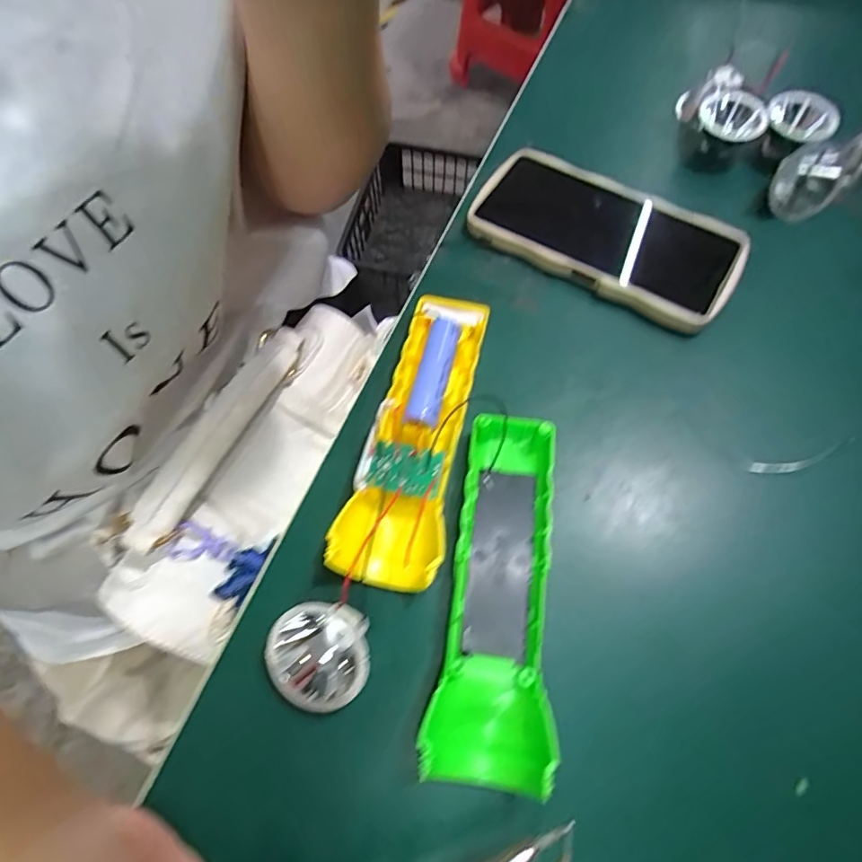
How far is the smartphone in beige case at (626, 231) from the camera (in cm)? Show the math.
Endpoints: (489, 179), (734, 292)
Real size ≈ 17.4 cm
Apparent size = √((734 − 489)² + (292 − 179)²) = 270 px
Focal length ≈ 510 px
Depth = focal length × real size / apparent size = 510 × 17.4 / 270 = 32.9 cm
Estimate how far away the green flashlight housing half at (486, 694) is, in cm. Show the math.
Endpoints: (543, 421), (481, 787)
Real size ≈ 17.2 cm
Apparent size = √((543 − 481)² + (787 − 421)²) = 371 px
Depth = focal length × real size / apparent size = 510 × 17.2 / 371 = 23.6 cm
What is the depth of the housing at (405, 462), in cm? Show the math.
Endpoints: (431, 295), (378, 589)
Real size ≈ 15.8 cm
Apparent size = √((431 − 378)² + (589 − 295)²) = 299 px
Depth = focal length × real size / apparent size = 510 × 15.8 / 299 = 26.9 cm
